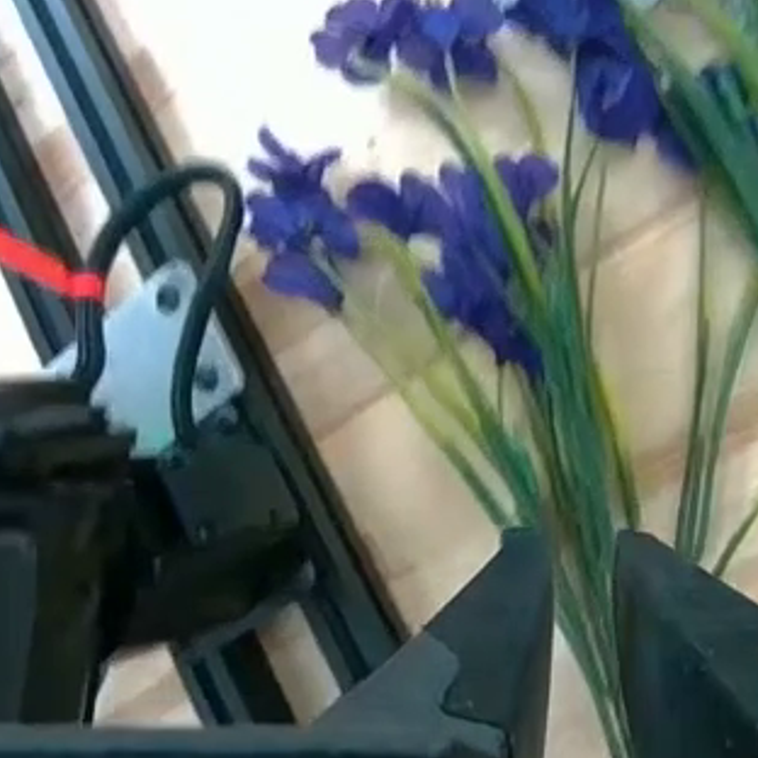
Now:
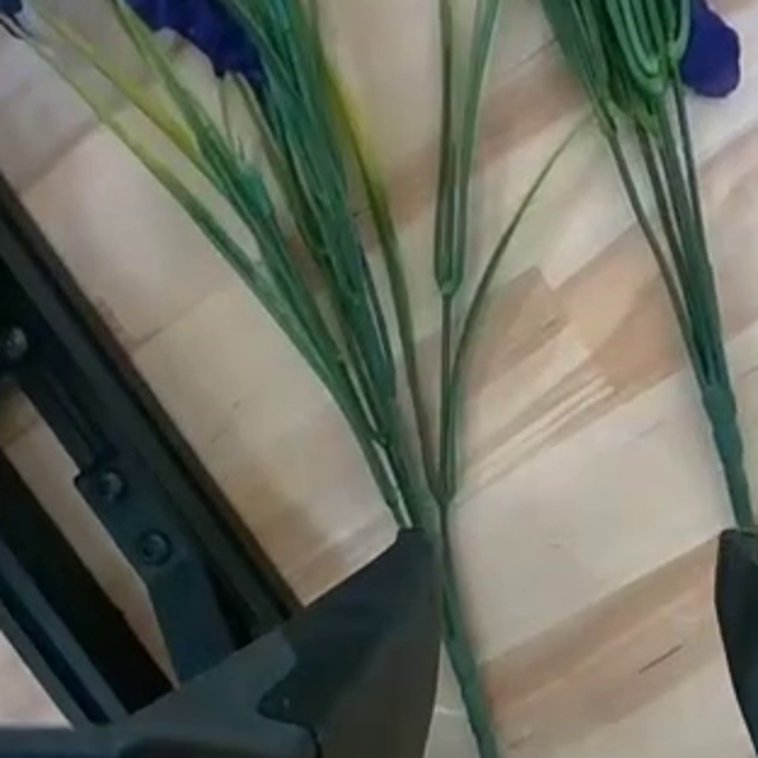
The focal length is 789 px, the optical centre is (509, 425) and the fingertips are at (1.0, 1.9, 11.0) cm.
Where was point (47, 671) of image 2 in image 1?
out of view
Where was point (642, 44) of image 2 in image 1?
out of view
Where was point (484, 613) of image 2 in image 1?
out of view
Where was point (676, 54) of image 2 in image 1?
out of view
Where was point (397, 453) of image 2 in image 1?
[621, 709]
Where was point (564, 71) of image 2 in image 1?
out of view
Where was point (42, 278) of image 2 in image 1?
[329, 517]
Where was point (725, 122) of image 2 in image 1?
out of view
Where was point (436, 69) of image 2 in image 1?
[690, 369]
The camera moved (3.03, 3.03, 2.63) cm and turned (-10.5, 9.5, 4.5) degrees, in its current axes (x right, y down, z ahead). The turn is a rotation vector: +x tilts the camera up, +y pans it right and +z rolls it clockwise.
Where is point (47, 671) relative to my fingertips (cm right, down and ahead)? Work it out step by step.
In image 1: out of view, so can't triangulate
Depth ≈ 22.9 cm
Right of the camera ≈ -13.6 cm
Down from the camera ≈ 7.2 cm
Offset = (right, down, depth) − fingertips = (-13.6, 7.2, 22.9) − (1.0, 1.9, 11.0) = (-14.6, 5.3, 11.9) cm
Between the fingers? no
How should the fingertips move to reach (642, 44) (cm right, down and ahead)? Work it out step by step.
In image 1: out of view, so can't triangulate
Depth ≈ 18.4 cm
Right of the camera = (x − centre x) × depth / focal length = (642 − 509) × 18.4 / 789 = 3.1 cm
Down from the camera = (y − centre y) × depth / focal length = (44 − 425) × 18.4 / 789 = -8.9 cm
Offset = (right, down, depth) − fingertips = (3.1, -8.9, 18.4) − (1.0, 1.9, 11.0) = (2.1, -10.8, 7.4) cm
Between the fingers? no
